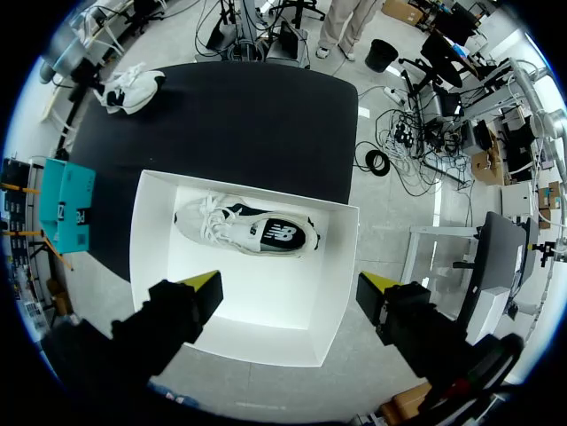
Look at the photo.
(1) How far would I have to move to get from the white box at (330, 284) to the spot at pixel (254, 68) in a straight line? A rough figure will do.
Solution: about 58cm
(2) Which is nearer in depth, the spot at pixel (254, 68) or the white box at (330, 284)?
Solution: the white box at (330, 284)
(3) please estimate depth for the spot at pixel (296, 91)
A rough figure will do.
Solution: about 42cm
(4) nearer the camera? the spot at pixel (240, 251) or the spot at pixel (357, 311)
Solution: the spot at pixel (240, 251)
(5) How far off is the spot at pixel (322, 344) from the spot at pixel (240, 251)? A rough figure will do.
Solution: about 24cm
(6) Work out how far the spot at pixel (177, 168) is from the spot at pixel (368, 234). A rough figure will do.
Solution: about 119cm
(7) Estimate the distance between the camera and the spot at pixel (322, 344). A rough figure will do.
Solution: about 28cm
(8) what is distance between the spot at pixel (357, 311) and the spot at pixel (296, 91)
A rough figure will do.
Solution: about 133cm
